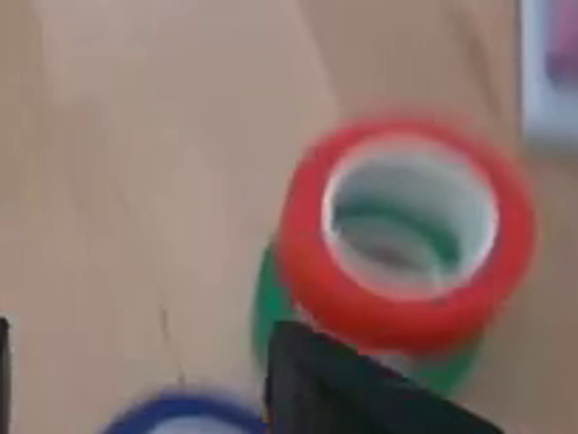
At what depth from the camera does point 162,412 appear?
0.24 m

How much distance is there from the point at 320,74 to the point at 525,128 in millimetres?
67

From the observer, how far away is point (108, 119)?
307mm

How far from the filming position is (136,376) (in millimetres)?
268

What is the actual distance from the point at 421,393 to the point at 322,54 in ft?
0.81

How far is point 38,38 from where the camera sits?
32.0cm

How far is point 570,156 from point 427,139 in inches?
3.10

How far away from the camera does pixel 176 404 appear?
9.57 inches

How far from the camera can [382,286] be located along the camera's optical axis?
0.24 m

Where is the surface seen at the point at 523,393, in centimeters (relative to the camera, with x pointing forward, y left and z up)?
(27.9, -6.3, -4.9)

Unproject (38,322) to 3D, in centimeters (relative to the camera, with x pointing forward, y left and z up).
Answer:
(27.2, 7.6, -3.3)

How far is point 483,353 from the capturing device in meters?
0.28

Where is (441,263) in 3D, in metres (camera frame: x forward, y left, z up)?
(0.249, -0.037, -0.012)

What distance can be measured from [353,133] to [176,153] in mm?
72

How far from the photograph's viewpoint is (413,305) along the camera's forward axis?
0.23 m

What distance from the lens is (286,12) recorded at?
334mm
